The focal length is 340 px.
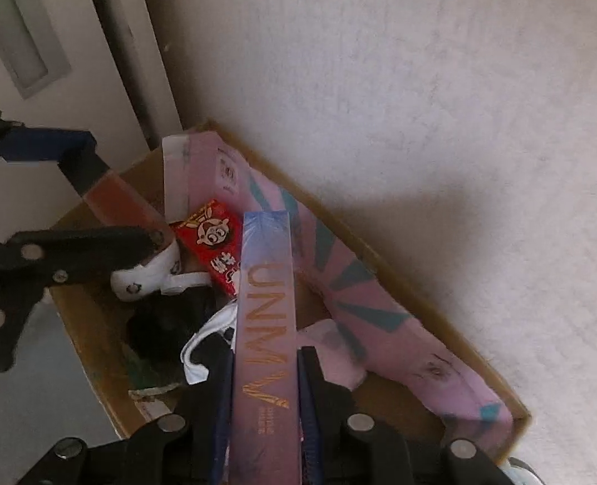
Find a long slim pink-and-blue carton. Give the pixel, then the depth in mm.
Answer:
(263, 313), 125 mm

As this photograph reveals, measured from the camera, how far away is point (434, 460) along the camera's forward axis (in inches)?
2.66

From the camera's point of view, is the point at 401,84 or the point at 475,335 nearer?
the point at 401,84

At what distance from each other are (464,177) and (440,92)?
40 millimetres

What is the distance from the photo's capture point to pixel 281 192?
23.6 centimetres

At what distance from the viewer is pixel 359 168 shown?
0.194m

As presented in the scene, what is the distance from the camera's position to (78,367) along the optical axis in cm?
25.0

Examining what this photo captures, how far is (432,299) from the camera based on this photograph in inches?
8.09

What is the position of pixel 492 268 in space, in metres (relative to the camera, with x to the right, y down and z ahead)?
(0.101, 0.012, 0.157)

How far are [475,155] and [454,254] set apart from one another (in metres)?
0.061

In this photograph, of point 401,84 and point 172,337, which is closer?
point 401,84

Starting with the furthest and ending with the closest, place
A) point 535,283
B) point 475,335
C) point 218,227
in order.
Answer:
point 218,227 → point 475,335 → point 535,283

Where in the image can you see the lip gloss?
(116, 198)

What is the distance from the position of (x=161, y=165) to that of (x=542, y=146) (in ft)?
0.848

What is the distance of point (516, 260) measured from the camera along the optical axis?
5.60 inches

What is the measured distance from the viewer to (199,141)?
26.0 centimetres

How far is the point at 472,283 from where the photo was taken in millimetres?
173

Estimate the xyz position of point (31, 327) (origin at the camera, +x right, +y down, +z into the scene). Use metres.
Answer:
(-0.272, 0.084, 0.265)

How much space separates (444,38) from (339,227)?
0.142 m
